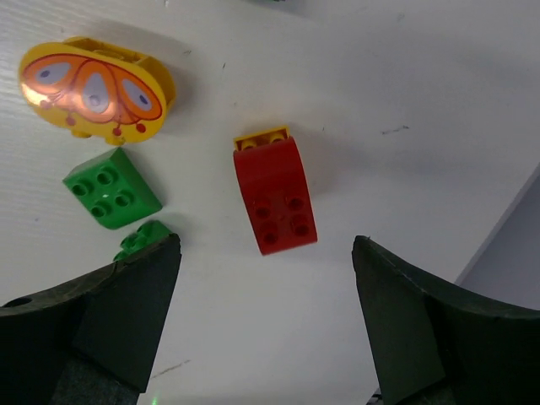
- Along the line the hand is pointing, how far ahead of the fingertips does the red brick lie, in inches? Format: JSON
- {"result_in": 0.9}
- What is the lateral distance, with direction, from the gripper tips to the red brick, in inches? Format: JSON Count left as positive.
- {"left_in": -0.2}
